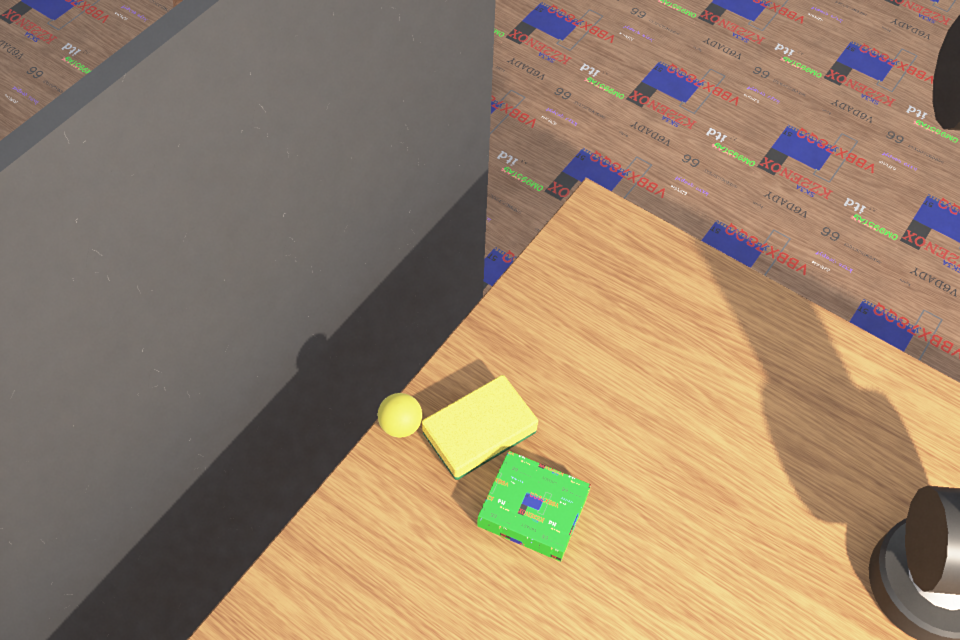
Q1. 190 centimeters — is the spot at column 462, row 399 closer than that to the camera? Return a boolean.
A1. True

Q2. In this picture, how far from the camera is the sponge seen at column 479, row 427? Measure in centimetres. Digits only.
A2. 97.7

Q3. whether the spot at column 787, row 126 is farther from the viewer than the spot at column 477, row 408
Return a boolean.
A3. True

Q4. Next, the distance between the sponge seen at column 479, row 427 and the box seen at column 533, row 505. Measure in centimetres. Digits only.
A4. 9.3

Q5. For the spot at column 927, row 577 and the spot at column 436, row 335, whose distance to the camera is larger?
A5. spot at column 436, row 335

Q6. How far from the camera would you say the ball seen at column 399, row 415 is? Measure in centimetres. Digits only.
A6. 96.7

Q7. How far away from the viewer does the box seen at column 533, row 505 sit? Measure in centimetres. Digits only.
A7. 93.5

